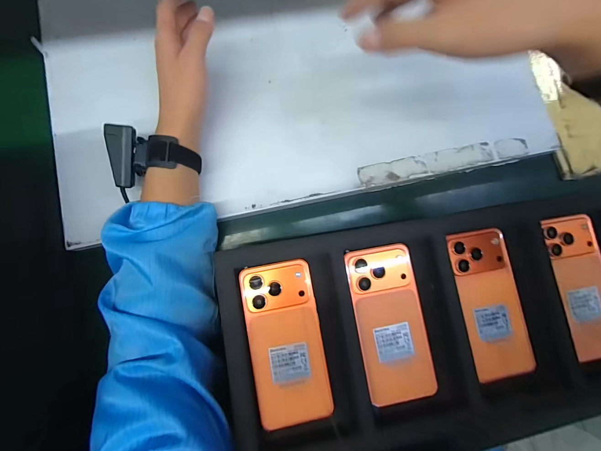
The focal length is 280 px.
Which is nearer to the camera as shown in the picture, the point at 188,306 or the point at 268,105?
the point at 188,306

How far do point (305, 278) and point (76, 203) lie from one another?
32.0 centimetres

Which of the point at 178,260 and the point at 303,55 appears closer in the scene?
the point at 178,260

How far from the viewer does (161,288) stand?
285 mm

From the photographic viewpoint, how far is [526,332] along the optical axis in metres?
0.318

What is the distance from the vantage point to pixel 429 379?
0.304m

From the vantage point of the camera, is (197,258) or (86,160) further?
(86,160)

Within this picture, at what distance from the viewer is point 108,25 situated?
405 mm

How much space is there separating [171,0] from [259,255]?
0.303 m

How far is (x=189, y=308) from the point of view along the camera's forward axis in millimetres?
312

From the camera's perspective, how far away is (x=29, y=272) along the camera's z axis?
279 millimetres

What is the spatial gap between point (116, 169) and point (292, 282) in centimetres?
23.5

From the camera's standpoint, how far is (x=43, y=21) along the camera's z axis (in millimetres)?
387

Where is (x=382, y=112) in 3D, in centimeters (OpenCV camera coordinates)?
(11.6, -16.0, 40.0)

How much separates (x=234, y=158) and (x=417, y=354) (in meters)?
0.322

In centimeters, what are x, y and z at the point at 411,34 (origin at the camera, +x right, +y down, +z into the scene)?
(8.1, -13.9, 20.5)

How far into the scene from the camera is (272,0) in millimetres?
419

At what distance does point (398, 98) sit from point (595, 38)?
246mm

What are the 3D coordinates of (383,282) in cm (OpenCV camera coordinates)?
(9.2, 6.3, 31.2)

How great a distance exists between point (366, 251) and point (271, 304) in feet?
0.392

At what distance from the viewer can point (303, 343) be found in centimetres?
29.9
